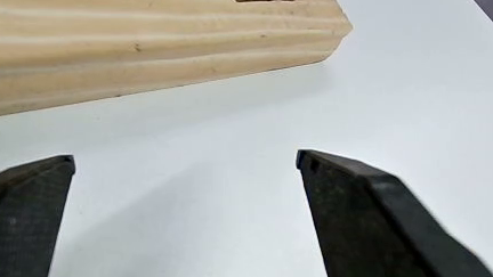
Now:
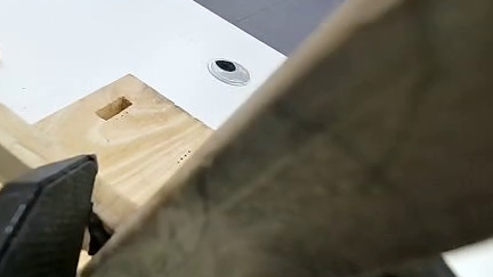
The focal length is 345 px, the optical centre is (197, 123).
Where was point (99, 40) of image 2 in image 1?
out of view
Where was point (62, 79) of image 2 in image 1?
out of view
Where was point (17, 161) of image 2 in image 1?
out of view
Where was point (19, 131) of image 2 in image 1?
out of view
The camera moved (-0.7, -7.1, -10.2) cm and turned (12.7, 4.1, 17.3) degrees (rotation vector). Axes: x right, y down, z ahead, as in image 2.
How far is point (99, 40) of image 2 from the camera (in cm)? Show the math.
Same point in image 1: out of view, so can't triangulate
Estimated depth ≈ 39.8 cm
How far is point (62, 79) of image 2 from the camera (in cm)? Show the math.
Same point in image 1: out of view, so can't triangulate
Estimated depth ≈ 33.2 cm
